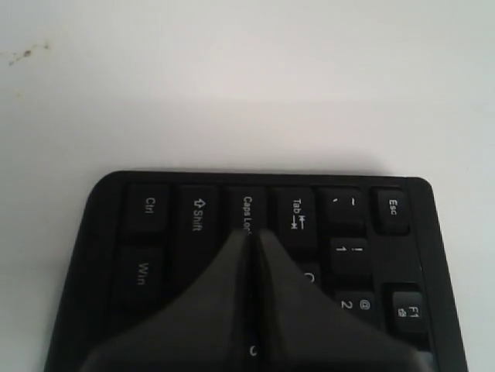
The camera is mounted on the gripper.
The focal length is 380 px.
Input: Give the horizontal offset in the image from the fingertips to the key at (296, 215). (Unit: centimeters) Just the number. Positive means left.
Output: -1.8
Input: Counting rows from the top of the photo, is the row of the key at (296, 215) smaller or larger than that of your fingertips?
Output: Smaller
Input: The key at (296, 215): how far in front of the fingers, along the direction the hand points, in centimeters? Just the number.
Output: 3.1
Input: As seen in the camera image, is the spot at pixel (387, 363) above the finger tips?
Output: No
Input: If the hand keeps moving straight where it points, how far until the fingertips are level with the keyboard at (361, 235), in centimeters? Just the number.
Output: 2.8
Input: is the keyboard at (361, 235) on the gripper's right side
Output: Yes
